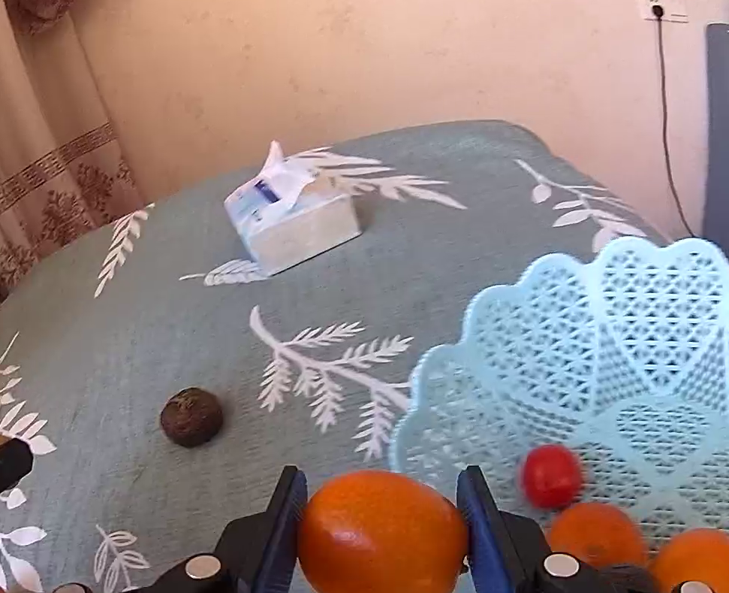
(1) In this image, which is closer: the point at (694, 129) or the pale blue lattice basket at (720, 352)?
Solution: the pale blue lattice basket at (720, 352)
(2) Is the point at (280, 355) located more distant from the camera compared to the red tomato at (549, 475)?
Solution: yes
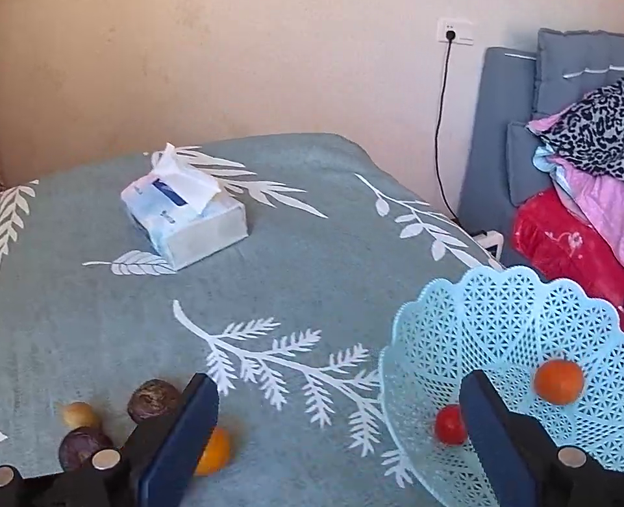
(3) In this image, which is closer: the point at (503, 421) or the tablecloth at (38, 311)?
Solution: the point at (503, 421)
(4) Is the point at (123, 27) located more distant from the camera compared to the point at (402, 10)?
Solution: no
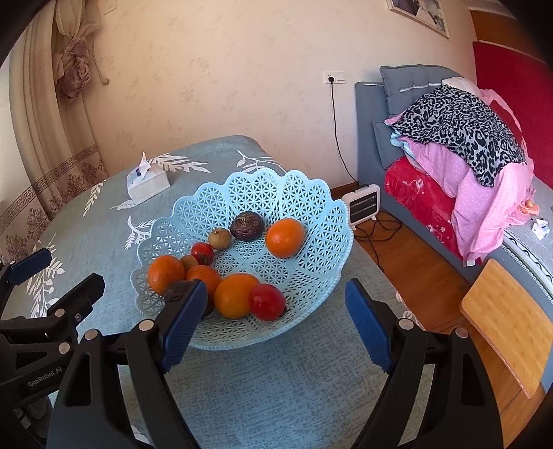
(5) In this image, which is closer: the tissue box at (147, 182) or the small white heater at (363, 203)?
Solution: the tissue box
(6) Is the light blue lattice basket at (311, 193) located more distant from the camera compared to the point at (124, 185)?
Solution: no
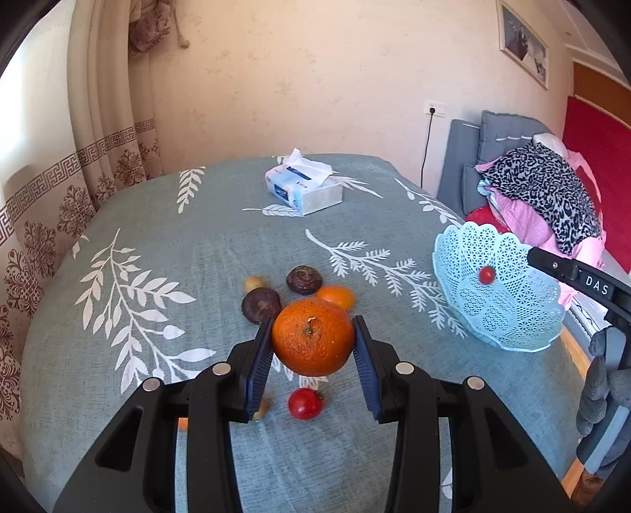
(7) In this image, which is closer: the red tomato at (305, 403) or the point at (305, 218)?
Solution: the red tomato at (305, 403)
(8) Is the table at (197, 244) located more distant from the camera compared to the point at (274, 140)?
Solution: no
